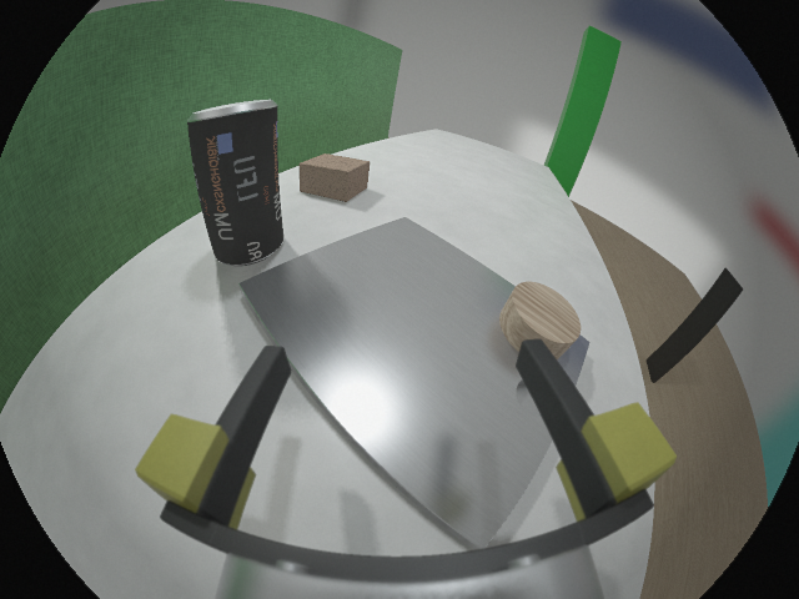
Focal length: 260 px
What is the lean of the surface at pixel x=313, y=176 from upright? roughly 0°
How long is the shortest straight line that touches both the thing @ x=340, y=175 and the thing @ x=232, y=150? roughly 8.7 cm
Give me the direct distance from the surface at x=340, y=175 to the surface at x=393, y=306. roughly 18.4 cm
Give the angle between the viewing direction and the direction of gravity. roughly 46°
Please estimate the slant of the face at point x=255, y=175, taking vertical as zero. roughly 0°
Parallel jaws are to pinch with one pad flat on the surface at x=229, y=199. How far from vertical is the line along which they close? roughly 90°
